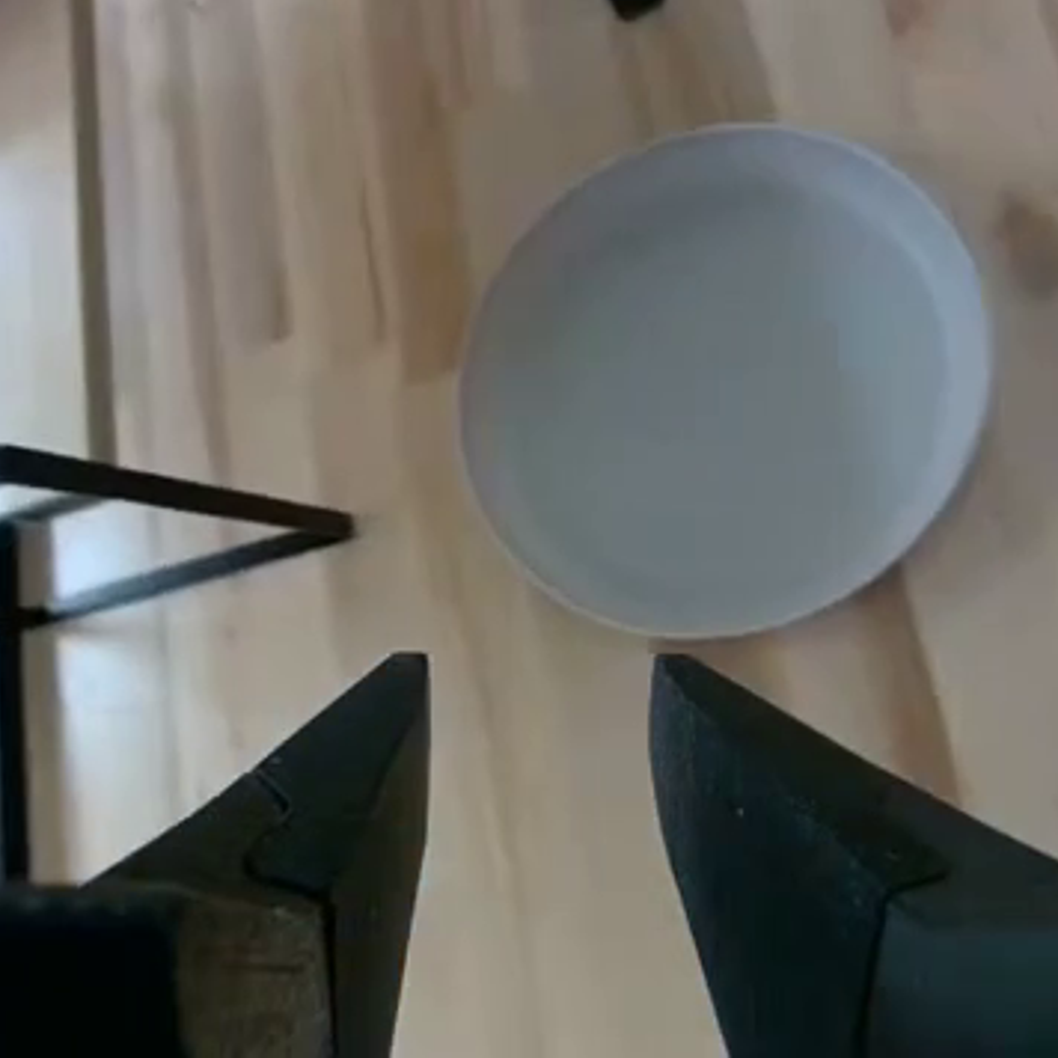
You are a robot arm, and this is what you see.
the white plate at <726, 390> width across = 0.191m
depth to the white plate at <726, 390> = 0.353m
